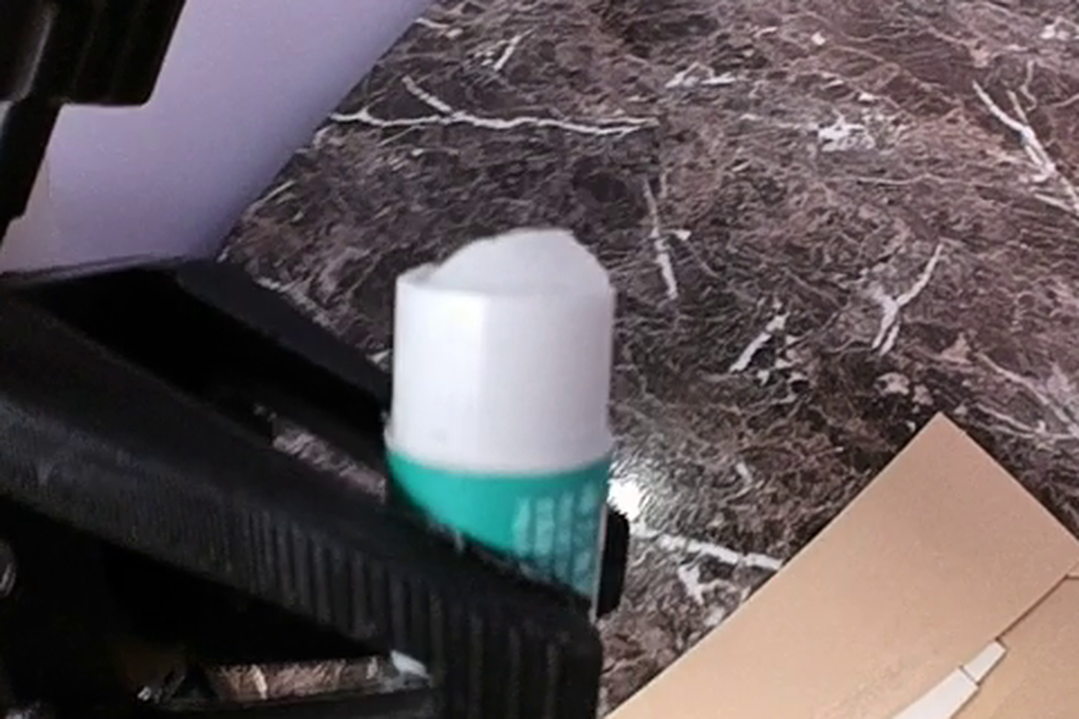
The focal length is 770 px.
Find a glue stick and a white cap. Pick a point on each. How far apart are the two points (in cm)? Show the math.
Glue stick: at (502, 441), depth ≈ 7.0 cm
White cap: at (506, 324), depth ≈ 6.8 cm
Gap across the image ≈ 1.0 cm
Depth gap = 7.0 − 6.8 = 0.2 cm
Straight-line distance = √(gap across the image² + depth gap²) = √(1.0² + 0.2²) = 1.0 cm
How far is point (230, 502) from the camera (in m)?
0.064
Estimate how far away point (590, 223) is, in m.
0.441
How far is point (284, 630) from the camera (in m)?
0.104
